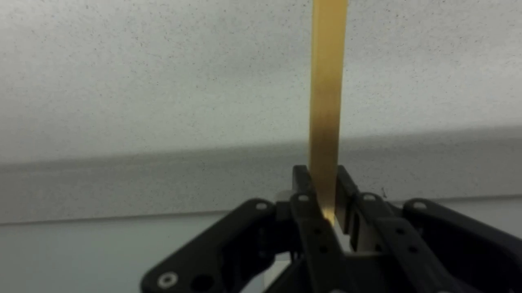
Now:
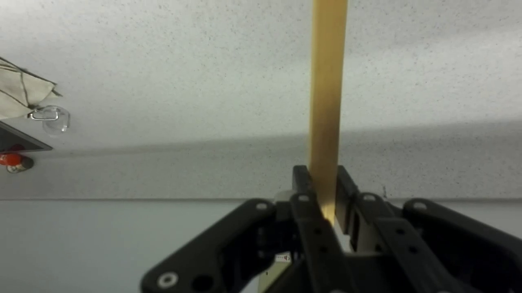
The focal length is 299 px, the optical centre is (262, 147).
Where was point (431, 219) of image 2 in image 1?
on the gripper
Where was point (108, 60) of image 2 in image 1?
[23, 61]
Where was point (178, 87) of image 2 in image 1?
[106, 95]
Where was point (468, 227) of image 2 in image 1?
on the gripper
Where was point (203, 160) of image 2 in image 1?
[133, 176]
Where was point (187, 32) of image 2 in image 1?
[117, 37]
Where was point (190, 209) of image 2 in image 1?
[116, 228]
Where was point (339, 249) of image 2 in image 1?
on the gripper
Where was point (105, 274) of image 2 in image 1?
out of view
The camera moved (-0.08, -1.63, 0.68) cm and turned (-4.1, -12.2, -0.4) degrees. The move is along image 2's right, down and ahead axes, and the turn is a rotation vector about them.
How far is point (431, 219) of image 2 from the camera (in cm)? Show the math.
Same point in image 1: it moves with the camera, so can't triangulate
Depth by eye ≈ 11.2 cm
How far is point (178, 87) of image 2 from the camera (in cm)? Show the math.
Same point in image 1: (106, 95)
Lens distortion: small
Without the rotation = (106, 95) rotated by (4.1, 12.2, 0.4) degrees = (179, 77)
Disparity in y = 77 - 87 = -10 px
Pixels from centre = 77 - 147 = -70 px
Depth = (focal length · move down - pixels from centre · move ahead) / disparity = (299 · (-1.63) - (-70) · 0.68) / (-10) = (-487.37 - (-47.6)) / (-10) = -439.77 / (-10) = 44.0 cm
